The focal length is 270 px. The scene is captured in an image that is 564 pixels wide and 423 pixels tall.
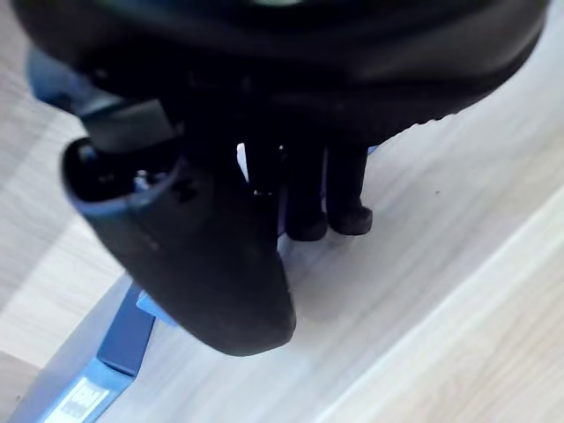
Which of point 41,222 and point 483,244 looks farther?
point 41,222

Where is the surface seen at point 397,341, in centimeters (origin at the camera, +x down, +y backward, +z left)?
(3.6, -7.4, -3.1)

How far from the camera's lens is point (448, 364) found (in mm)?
76

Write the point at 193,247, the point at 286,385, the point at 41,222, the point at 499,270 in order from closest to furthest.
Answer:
the point at 193,247 → the point at 499,270 → the point at 286,385 → the point at 41,222

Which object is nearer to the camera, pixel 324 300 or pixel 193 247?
pixel 193 247

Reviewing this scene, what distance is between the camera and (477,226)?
0.08 m

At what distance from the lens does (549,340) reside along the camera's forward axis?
80 mm

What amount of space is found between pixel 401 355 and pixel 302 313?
4.4 centimetres

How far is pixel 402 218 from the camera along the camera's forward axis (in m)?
0.10

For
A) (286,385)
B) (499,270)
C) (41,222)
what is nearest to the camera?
(499,270)

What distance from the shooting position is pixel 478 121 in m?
0.11

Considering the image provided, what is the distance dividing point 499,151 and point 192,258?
0.342 ft

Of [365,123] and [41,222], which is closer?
[365,123]

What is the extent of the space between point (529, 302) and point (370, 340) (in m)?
0.05

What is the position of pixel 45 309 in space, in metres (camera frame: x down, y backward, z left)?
(0.167, -0.456, 0.425)

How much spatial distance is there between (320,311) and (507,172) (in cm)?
7.9

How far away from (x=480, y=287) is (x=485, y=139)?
5.9cm

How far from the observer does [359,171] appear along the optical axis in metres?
0.11

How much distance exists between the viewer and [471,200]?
86 mm

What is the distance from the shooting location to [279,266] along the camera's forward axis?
0.07 meters

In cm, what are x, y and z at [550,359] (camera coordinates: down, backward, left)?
(4.6, -8.1, -8.2)

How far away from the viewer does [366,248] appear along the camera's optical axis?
107 mm

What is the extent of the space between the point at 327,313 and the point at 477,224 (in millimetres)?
58
